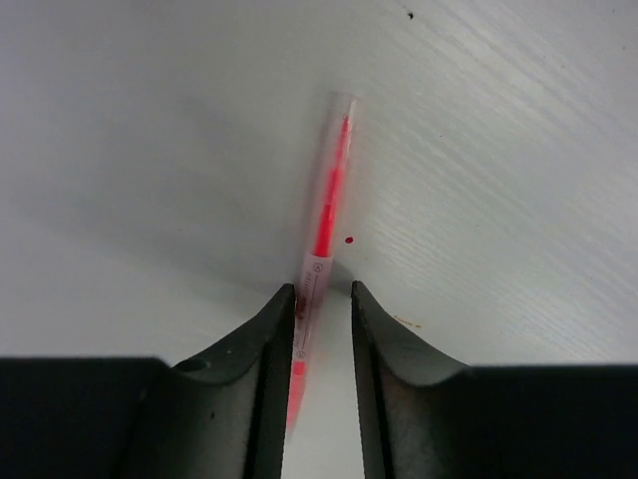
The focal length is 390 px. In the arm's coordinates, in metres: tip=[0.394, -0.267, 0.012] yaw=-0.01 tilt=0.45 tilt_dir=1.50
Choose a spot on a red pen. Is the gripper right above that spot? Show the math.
Red pen: pixel (317, 261)
Going straight down, the gripper lands at: (320, 287)
Offset right in the picture ≈ 0.000 m
Offset up in the picture ≈ 0.011 m
Picture right, in the arm's axes = (cos(yaw), sin(yaw)) = (cos(-0.01), sin(-0.01)) = (1.000, -0.010)
Picture up, in the arm's axes = (-sin(yaw), cos(yaw)) = (0.010, 1.000)
Move = offset right · picture right + offset up · picture up = 0.000 · (1.000, -0.010) + 0.011 · (0.010, 1.000) = (0.000, 0.011) m
Target = tip + move = (0.394, -0.267) + (0.000, 0.011) = (0.394, -0.256) m
Length of the move = √(0.000² + 0.011²) = 0.011 m
Lined up (within 0.02 m)? 0.011 < 0.02, so yes
